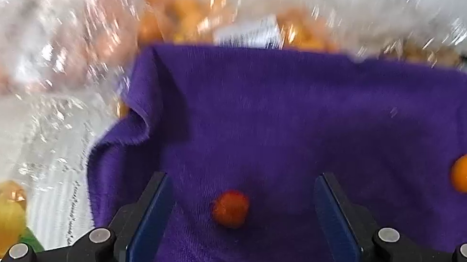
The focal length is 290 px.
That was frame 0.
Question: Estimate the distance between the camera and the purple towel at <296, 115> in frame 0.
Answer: 9.2 in

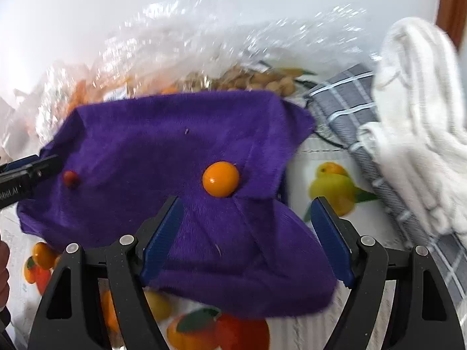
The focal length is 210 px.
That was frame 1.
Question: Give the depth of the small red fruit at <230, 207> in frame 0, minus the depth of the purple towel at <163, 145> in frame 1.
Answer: -2.6 in

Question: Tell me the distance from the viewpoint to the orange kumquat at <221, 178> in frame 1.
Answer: 6.8 in

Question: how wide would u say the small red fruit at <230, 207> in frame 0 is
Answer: 0.8 in

